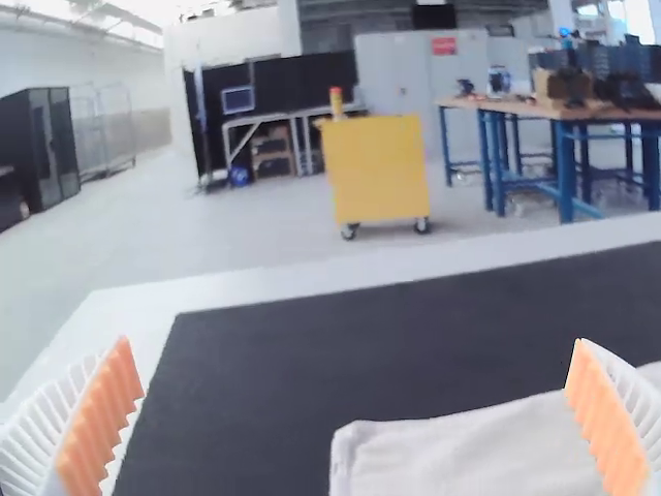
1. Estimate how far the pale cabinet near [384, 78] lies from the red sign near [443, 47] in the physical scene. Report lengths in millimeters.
823 mm
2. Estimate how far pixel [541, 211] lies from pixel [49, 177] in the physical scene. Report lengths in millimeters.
5515 mm
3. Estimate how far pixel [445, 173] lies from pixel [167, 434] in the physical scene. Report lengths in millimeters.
5114 mm
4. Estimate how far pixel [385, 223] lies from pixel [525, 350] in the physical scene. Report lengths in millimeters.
3573 mm
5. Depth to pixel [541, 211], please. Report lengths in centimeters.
418.0 cm
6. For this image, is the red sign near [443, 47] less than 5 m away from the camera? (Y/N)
N
